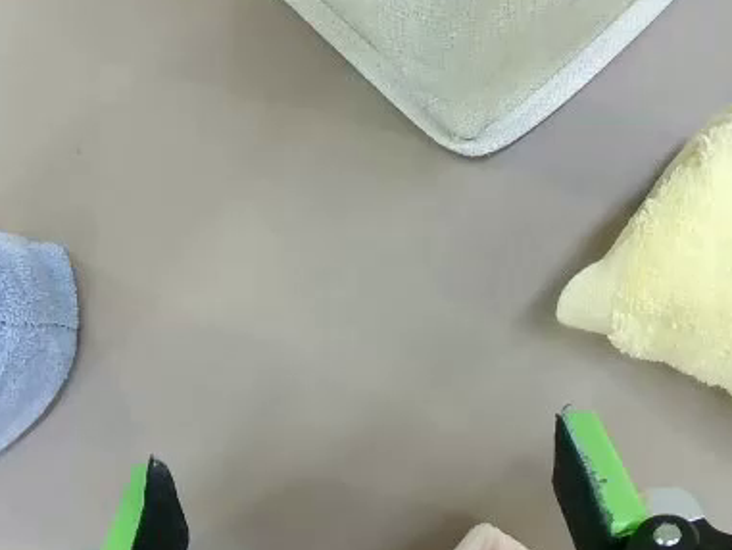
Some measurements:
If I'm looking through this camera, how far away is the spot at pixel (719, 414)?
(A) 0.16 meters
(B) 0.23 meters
(B)
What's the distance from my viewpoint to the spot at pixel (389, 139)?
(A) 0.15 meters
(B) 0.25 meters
(B)
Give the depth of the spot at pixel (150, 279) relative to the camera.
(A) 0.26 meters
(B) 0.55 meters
(A)
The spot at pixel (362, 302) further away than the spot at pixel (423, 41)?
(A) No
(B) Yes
(B)
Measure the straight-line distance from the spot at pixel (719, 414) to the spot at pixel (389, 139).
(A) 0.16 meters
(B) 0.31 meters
(A)
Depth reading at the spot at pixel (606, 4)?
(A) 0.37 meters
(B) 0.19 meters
(B)
